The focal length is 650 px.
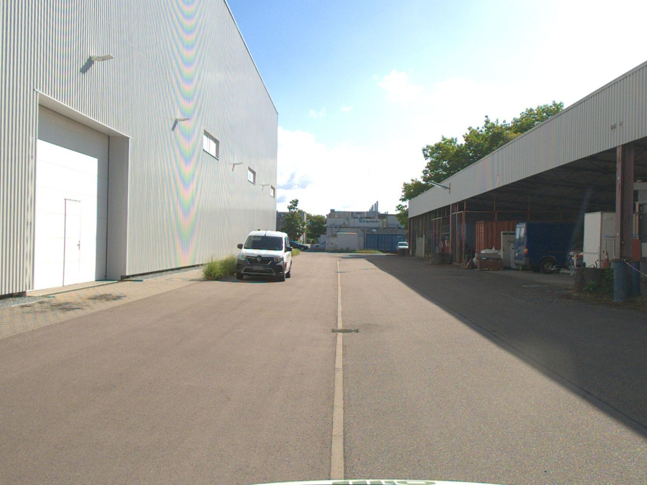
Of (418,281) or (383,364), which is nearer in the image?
(383,364)

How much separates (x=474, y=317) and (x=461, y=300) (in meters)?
3.73

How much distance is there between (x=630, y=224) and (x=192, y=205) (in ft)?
61.2

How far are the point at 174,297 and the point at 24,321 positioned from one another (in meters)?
5.58

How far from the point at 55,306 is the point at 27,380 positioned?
684 centimetres

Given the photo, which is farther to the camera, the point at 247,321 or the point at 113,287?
the point at 113,287

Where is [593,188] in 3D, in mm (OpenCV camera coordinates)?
(16617, -3150, 39659)

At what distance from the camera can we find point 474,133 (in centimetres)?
7911

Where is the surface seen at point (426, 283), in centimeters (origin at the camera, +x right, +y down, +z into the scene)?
(376, 143, 2363)

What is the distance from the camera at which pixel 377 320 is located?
13.3m

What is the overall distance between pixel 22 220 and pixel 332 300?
25.6ft

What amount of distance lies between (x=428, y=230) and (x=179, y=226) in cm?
3322

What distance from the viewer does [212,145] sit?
3549cm

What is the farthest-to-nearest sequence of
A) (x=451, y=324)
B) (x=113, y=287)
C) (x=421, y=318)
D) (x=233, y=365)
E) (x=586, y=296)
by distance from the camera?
(x=113, y=287) → (x=586, y=296) → (x=421, y=318) → (x=451, y=324) → (x=233, y=365)

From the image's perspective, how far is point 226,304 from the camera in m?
15.5

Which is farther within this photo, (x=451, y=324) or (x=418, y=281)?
(x=418, y=281)

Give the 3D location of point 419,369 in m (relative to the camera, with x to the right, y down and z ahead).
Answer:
(1.19, 1.50, 8.06)

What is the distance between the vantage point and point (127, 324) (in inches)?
447

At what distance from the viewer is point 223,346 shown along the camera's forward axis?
950cm

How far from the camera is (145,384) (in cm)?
688

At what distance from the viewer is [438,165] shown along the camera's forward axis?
76655mm

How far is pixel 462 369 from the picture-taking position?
25.8 ft

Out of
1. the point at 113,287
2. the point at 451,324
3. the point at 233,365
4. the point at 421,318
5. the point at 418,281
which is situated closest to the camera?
the point at 233,365
